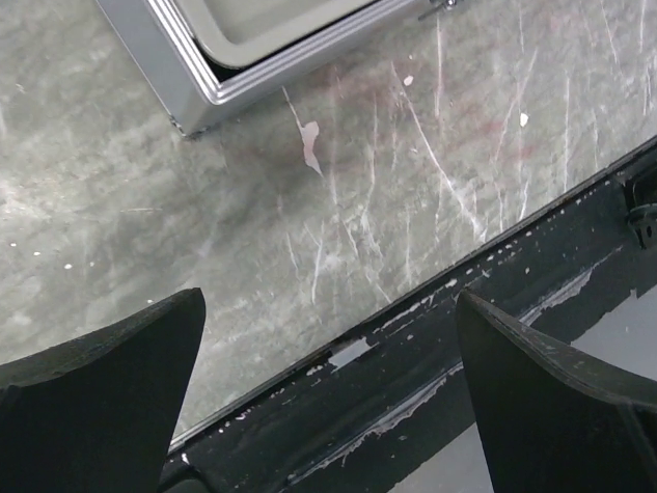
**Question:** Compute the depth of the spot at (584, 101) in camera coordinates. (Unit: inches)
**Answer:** Maybe 14.3in.

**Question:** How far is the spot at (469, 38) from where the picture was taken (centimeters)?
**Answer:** Somewhere near 31.4cm.

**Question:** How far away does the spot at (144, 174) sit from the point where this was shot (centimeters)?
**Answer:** Depth: 24.7cm.

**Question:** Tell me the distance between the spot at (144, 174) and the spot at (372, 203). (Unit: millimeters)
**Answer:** About 140mm apart.

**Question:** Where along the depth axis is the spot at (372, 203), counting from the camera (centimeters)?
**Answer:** 30.0cm, roughly.

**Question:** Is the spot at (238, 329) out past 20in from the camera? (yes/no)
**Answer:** No

